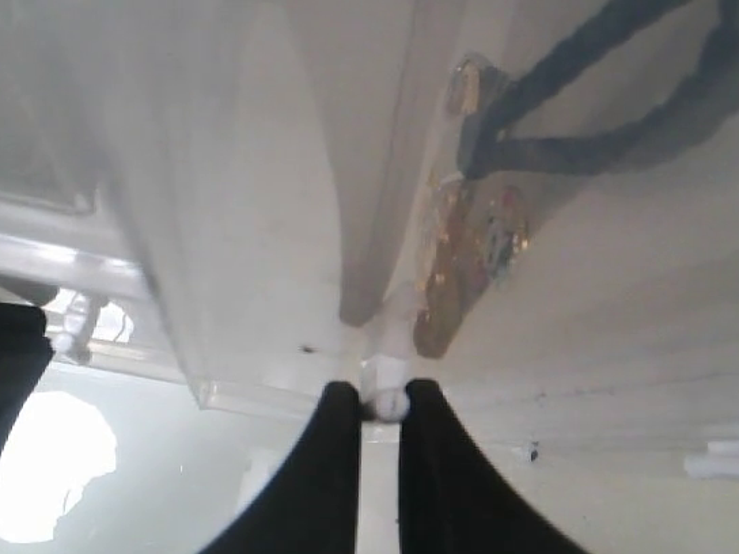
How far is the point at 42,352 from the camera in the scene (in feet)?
0.62

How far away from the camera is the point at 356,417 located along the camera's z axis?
104 mm

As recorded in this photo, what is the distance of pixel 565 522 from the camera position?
268 mm

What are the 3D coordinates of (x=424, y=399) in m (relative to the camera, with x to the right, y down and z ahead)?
(0.009, 0.019, 0.105)

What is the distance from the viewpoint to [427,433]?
97 millimetres

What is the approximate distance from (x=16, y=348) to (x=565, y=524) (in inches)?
8.10

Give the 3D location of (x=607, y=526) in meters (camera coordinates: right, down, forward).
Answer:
(0.084, 0.088, 0.240)

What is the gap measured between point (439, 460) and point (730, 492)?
13.8cm

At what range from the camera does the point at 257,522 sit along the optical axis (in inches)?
2.98

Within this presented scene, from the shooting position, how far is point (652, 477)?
0.22 meters

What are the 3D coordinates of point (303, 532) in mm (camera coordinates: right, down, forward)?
(-7, 28, 75)

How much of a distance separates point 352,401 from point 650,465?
0.509 ft

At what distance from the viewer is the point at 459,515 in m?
0.08

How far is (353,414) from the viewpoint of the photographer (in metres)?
0.10

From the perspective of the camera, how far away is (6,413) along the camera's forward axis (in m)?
0.20
